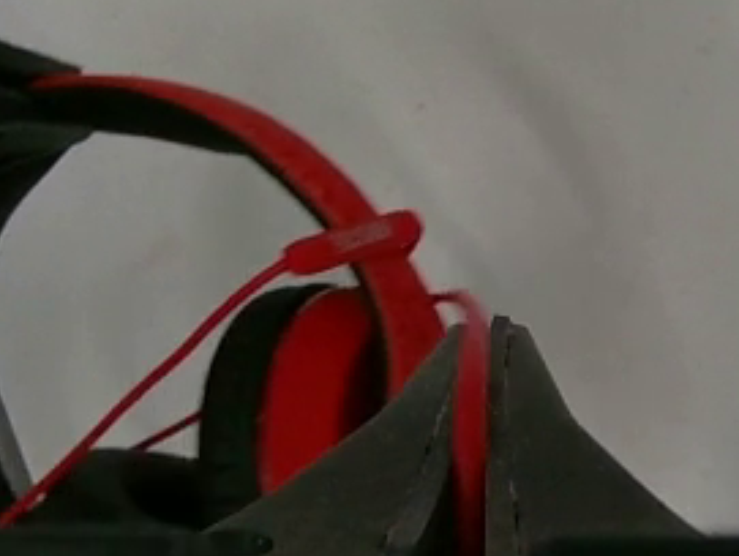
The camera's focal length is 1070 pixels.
<question>Who's closer to the camera, pixel (568, 508) or pixel (284, 14)? Answer in JSON.</question>
<answer>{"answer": "pixel (568, 508)"}</answer>
<question>Depth estimate for pixel (691, 132), please. (in centimetres) Answer in JSON.</question>
<answer>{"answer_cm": 37.2}</answer>
<question>Distance to pixel (650, 167) exceeds distance to pixel (377, 260) by how much in centimetres? Answer in JSON.</question>
<answer>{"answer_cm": 9.8}</answer>
